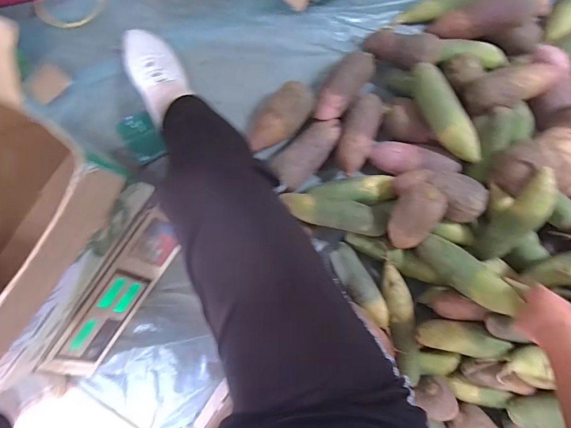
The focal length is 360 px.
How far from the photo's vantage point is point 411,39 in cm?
67.5

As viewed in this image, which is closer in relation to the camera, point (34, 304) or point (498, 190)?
point (34, 304)

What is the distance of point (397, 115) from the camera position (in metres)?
0.69

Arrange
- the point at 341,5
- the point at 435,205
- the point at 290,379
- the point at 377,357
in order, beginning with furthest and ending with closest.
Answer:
the point at 341,5
the point at 435,205
the point at 377,357
the point at 290,379

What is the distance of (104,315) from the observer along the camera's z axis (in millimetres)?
633

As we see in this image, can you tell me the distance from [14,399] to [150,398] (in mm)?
215

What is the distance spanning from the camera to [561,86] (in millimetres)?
688

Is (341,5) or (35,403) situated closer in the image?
(35,403)

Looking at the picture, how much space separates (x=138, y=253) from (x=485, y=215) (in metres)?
0.64

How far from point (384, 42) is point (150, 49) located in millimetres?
438

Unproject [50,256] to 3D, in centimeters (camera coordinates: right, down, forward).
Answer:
(-23.5, 4.3, 36.0)

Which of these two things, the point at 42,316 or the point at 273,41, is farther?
the point at 273,41

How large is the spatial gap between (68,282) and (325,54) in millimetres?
627

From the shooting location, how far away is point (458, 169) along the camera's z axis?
673 mm

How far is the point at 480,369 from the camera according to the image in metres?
0.64

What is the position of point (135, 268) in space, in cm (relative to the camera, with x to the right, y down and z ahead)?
(-26.5, 9.6, 63.7)

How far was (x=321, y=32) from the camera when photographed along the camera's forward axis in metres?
0.74

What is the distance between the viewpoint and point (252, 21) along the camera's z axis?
0.72m

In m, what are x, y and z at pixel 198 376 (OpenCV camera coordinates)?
(-0.168, 0.313, 0.694)

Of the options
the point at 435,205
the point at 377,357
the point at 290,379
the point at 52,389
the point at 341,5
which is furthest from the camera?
the point at 341,5

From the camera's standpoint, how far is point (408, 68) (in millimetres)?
677

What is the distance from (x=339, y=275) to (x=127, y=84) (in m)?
0.55

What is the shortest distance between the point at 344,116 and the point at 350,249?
0.26 m
